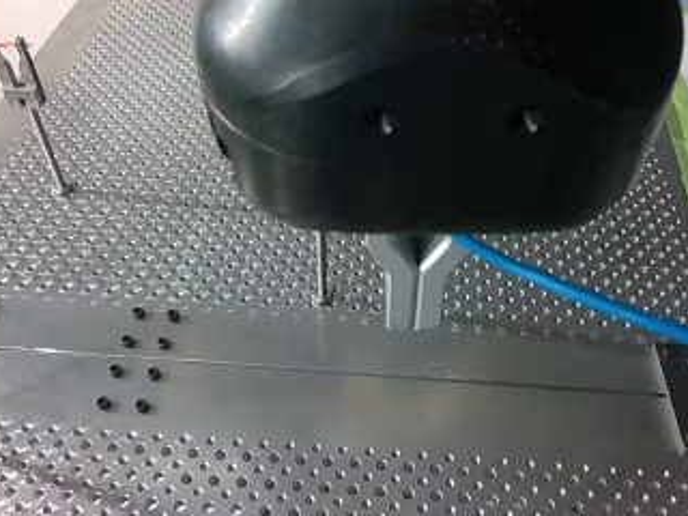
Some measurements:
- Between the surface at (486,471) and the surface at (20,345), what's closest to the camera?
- The surface at (486,471).
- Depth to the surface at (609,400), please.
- 52.1 cm.
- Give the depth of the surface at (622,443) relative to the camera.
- 49.5 cm.
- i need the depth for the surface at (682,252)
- 63.8 cm.
